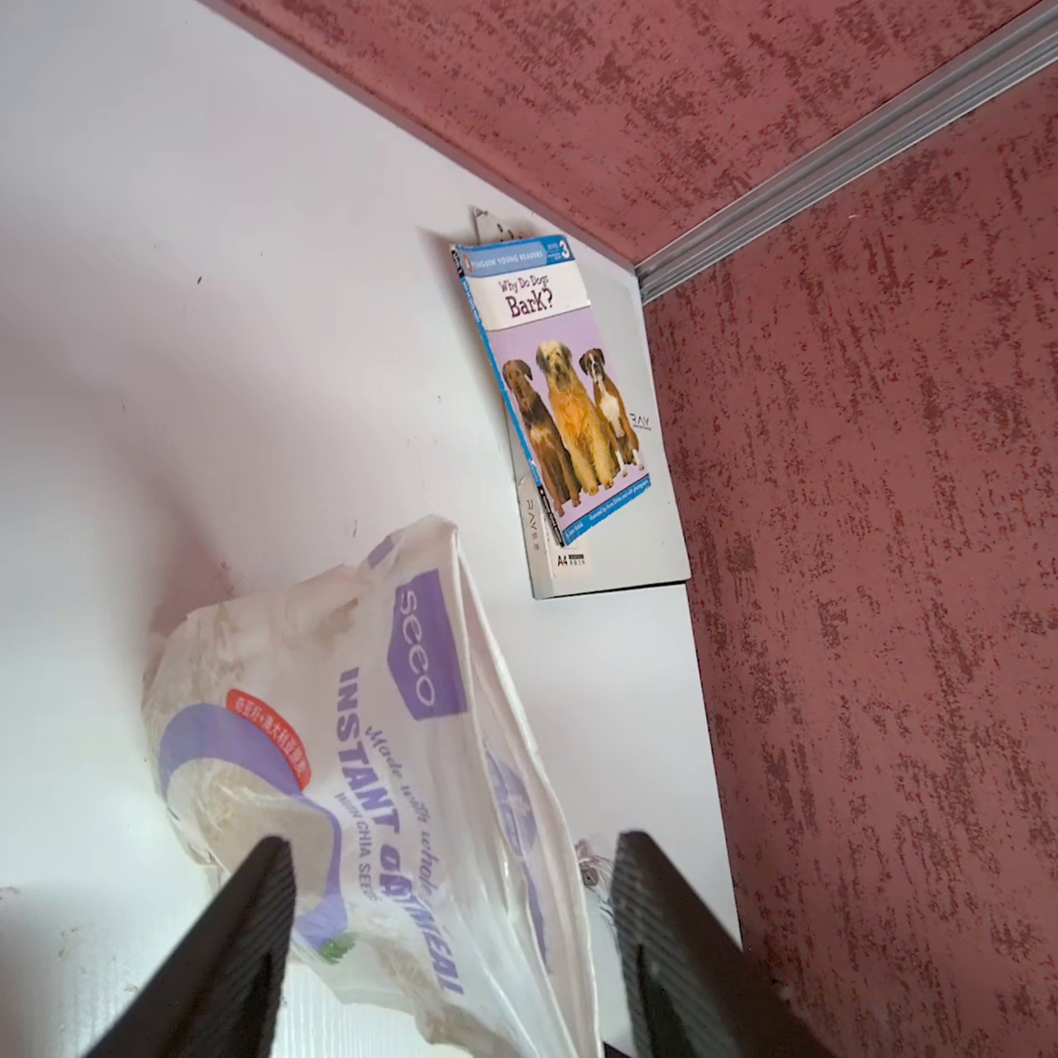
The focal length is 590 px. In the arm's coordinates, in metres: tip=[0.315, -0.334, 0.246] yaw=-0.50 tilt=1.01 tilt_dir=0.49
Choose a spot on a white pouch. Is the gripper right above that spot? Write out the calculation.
White pouch: at (333, 718)
Spot straight below the gripper: (110, 780)
Error right in the picture ≈ 0.019 m
Error up in the picture ≈ 0.022 m
Picture right, in the arm's axes = (cos(yaw), sin(yaw)) = (cos(-0.50), sin(-0.50)) = (0.878, -0.479)
Picture up, in the arm's axes = (-sin(yaw), cos(yaw)) = (0.479, 0.878)
Move = error right · picture right + error up · picture up = 0.019 · (0.878, -0.479) + 0.022 · (0.479, 0.878) = (0.027, 0.010) m
New position = tip + move = (0.315, -0.334) + (0.027, 0.010) = (0.342, -0.324) m
Length of the move = √(0.027² + 0.010²) = 0.029 m
Lined up (within 0.02 m)? 0.029 ≥ 0.02, so no
